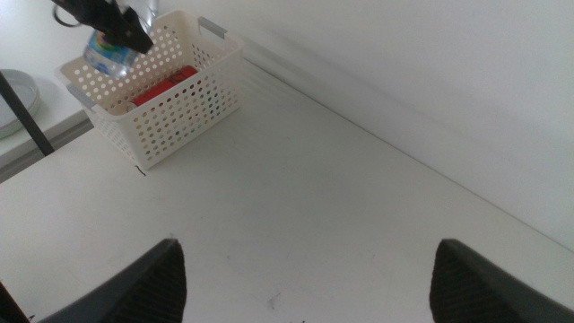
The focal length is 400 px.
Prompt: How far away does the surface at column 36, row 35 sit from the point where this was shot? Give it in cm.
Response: Around 95.4 cm.

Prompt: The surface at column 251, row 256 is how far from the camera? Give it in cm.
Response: Around 60.7 cm.

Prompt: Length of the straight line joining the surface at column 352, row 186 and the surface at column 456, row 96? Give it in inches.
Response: Around 8.5 in.

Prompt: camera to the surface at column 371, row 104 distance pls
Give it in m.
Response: Around 0.731 m.

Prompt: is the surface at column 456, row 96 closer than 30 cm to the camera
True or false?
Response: False.

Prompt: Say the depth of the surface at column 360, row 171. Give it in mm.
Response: Around 716 mm.

